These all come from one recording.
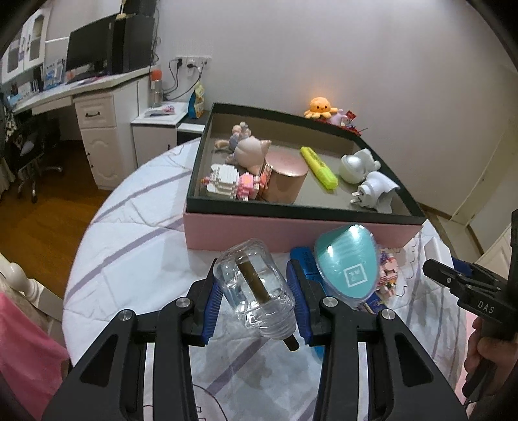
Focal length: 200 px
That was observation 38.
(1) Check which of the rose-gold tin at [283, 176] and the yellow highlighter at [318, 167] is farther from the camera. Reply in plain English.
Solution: The yellow highlighter is the farther one.
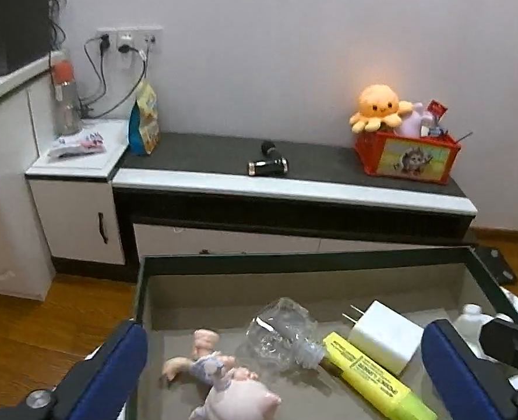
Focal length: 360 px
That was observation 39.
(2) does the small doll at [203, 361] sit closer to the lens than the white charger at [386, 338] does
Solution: Yes.
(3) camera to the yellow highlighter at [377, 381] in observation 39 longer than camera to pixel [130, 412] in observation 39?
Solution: Yes.
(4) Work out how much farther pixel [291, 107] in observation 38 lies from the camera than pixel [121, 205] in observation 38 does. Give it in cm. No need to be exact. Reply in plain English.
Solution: Approximately 105 cm.
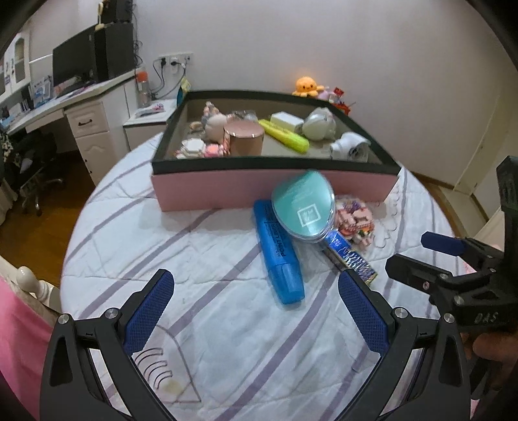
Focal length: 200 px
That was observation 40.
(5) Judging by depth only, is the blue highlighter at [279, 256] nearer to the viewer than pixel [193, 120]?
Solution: Yes.
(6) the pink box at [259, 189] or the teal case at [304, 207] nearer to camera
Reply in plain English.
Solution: It's the teal case.
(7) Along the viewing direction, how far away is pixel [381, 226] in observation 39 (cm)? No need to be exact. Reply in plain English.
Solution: 110 cm or so.
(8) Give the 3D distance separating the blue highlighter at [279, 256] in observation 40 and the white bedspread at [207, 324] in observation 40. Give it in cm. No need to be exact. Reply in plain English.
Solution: That's roughly 8 cm.
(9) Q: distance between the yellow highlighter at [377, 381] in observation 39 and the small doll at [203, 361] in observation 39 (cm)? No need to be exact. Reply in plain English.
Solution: Estimated: 12 cm.
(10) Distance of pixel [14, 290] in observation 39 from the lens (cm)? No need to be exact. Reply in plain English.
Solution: Around 104 cm.
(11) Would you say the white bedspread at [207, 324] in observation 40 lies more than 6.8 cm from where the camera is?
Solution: Yes.
